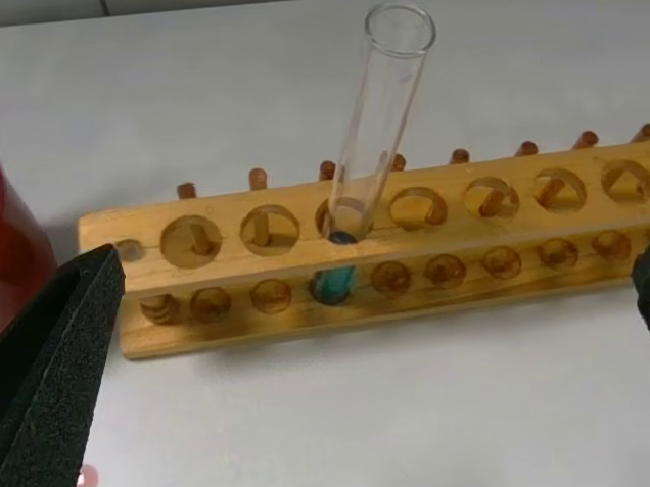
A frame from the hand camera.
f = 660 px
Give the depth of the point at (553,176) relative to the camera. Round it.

28 cm from the camera.

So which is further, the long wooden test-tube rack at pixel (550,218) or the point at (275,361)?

The point at (275,361) lies farther out.

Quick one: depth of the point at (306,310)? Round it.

Looks like 32 cm.

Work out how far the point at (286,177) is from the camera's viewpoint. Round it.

The camera is 37 cm from the point at (286,177).

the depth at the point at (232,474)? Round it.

Estimated at 30 cm.

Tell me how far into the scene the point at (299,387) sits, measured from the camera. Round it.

32 cm.

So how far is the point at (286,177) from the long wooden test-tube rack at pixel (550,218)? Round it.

Approximately 16 cm.

